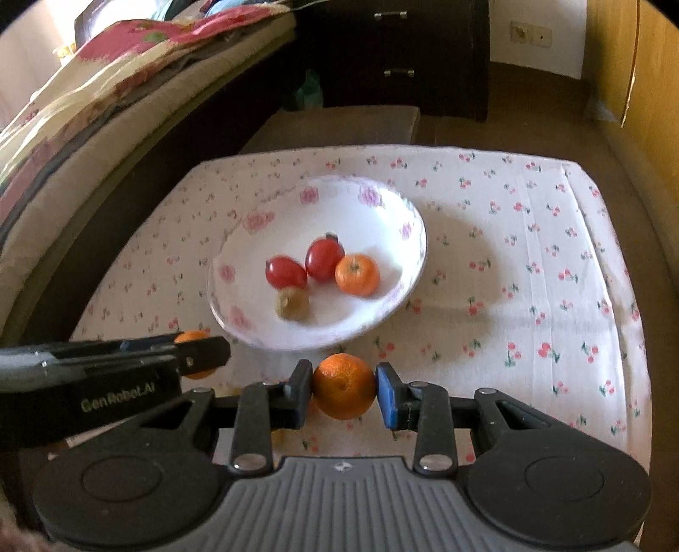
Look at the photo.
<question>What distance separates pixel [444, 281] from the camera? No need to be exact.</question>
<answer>About 25cm.</answer>
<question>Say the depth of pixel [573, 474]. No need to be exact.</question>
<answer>About 4cm.</answer>
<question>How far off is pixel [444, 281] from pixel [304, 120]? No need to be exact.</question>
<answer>About 41cm.</answer>
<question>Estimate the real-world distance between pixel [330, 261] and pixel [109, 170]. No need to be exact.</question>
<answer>About 39cm.</answer>
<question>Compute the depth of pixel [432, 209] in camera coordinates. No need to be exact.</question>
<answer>About 30cm.</answer>
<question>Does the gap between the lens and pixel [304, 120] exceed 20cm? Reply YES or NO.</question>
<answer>YES.</answer>
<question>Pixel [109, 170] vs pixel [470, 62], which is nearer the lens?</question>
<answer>Pixel [109, 170].</answer>
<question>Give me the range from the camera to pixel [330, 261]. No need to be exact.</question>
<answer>About 25cm.</answer>
